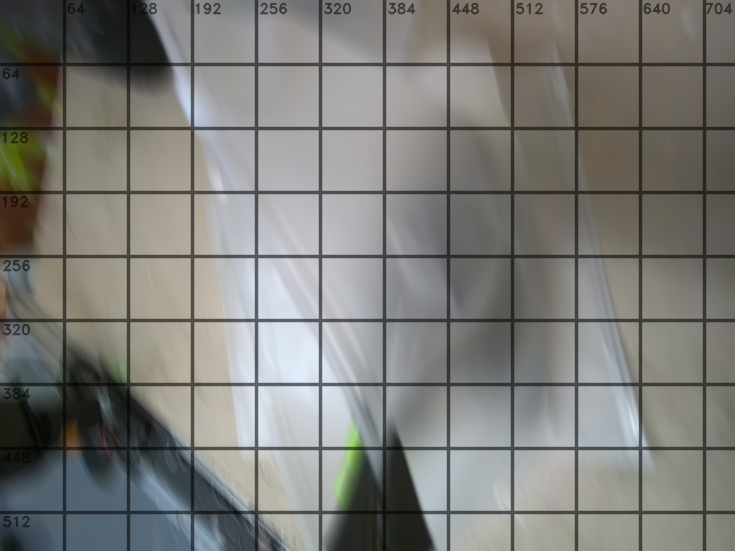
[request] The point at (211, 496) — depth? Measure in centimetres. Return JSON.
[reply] {"value_cm": 35.7}
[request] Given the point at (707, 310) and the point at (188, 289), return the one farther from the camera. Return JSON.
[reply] {"value": "point at (188, 289)"}
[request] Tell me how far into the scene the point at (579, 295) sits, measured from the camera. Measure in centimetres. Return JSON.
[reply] {"value_cm": 20.2}
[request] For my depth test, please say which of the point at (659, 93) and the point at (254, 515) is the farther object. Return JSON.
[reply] {"value": "point at (254, 515)"}
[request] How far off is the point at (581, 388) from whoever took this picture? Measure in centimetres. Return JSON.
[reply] {"value_cm": 20.3}
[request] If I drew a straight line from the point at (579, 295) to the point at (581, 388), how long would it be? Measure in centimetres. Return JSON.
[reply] {"value_cm": 5.8}
